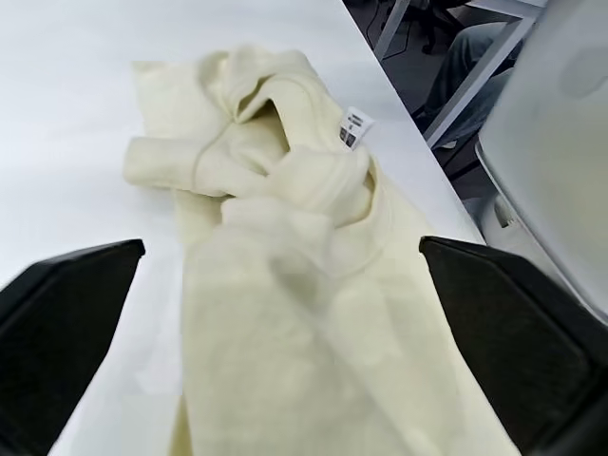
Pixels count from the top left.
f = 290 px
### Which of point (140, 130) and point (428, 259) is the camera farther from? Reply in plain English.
Point (140, 130) is further away.

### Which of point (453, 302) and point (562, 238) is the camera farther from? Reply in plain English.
Point (562, 238) is further away.

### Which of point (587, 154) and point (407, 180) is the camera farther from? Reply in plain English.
Point (407, 180) is further away.

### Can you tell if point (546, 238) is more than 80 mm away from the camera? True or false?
True.

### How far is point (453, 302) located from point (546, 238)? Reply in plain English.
Around 110 mm, point to point.

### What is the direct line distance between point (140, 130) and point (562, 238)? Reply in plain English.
approx 246 mm

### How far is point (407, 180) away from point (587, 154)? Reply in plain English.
It's about 103 mm.

